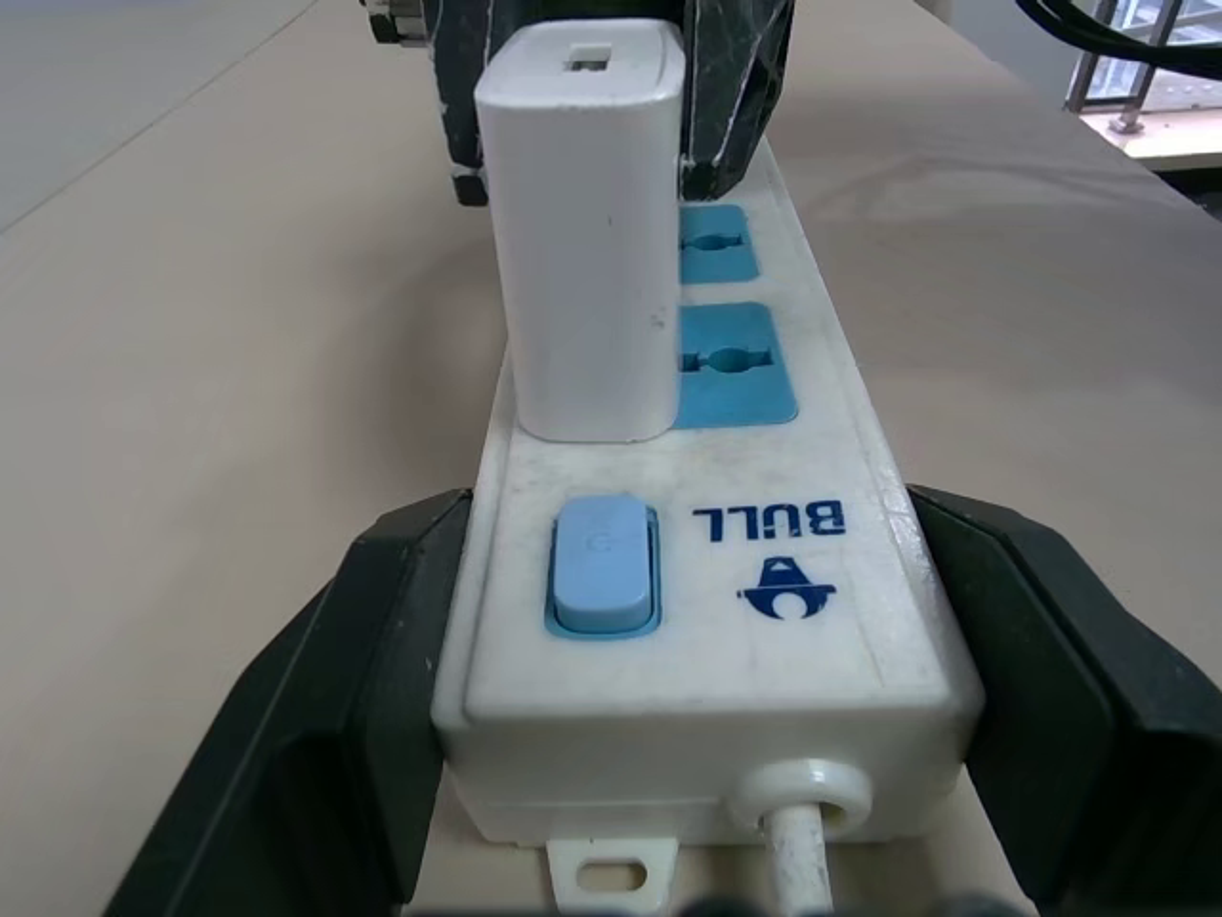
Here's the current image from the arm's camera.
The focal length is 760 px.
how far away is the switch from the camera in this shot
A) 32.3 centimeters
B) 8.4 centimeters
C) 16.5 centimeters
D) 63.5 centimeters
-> B
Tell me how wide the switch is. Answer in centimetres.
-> 1.2 centimeters
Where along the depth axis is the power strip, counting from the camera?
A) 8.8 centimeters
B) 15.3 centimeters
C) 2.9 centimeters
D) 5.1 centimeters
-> A
